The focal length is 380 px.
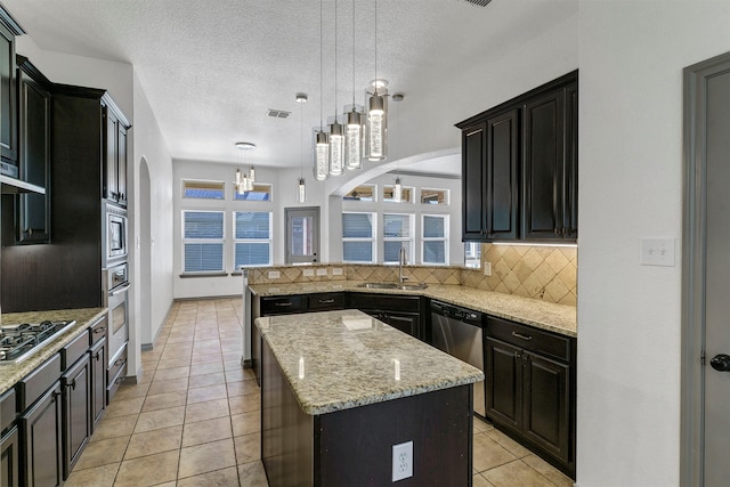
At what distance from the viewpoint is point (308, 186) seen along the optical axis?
28.5 ft

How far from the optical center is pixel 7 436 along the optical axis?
4.90 feet

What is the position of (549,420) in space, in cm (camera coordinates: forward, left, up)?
(234, -115, -110)

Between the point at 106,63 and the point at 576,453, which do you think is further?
the point at 106,63

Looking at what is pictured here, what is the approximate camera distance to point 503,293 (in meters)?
3.45

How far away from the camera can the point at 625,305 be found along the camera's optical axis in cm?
187

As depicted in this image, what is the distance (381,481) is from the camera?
4.48ft

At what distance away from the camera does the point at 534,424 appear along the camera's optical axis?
2.45 m

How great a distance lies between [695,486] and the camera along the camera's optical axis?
1596mm

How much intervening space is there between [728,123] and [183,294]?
8.80 meters

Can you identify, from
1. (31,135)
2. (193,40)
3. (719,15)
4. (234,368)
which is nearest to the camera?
(719,15)

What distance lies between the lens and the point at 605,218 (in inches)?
77.2

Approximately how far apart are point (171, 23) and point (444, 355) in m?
3.06

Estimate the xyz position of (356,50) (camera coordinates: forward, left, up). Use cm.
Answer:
(322, 7, 165)

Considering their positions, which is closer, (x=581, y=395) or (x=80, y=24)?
(x=581, y=395)

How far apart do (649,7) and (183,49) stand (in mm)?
3309

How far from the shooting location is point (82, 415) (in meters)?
2.36

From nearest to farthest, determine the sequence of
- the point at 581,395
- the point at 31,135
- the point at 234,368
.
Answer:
the point at 581,395, the point at 31,135, the point at 234,368

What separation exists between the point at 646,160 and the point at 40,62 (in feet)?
15.4

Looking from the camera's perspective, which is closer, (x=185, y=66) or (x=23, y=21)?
(x=23, y=21)

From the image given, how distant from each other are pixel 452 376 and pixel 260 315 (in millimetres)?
2578

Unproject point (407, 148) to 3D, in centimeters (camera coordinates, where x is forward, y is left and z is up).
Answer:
(479, -54, 121)

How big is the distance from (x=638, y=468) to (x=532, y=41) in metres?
2.95
